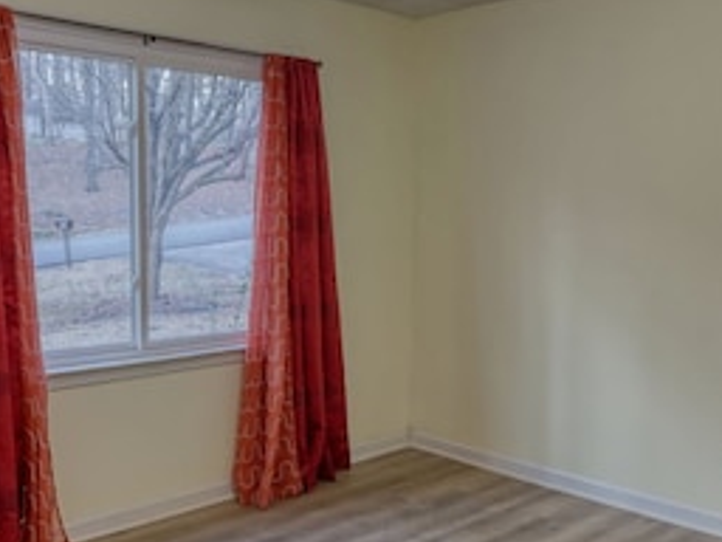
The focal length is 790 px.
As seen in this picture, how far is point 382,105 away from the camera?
4419mm

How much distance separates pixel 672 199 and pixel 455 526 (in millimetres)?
1761

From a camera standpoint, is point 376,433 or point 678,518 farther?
point 376,433

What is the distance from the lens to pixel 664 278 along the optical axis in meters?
3.51

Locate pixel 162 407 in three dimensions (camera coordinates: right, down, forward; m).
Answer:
(-0.89, 0.62, 3.62)

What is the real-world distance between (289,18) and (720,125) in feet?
6.92

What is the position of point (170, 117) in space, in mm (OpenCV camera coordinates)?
(-853, -697, 3625)

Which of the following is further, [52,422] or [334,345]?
[334,345]

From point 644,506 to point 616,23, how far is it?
2.26 m

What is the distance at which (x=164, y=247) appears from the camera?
366 cm

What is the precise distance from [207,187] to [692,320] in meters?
2.31

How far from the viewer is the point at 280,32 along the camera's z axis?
3.92 m

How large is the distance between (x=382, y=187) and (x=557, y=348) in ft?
4.38

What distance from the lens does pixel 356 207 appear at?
14.3 feet

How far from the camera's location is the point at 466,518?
3563 mm

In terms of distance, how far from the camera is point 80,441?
3364 millimetres

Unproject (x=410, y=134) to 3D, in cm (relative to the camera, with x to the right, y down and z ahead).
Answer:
(30, -80, 458)

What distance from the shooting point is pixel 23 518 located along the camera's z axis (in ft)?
10.0

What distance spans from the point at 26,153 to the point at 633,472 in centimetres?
300

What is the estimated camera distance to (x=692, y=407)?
11.2 feet

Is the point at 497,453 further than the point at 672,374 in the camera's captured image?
Yes
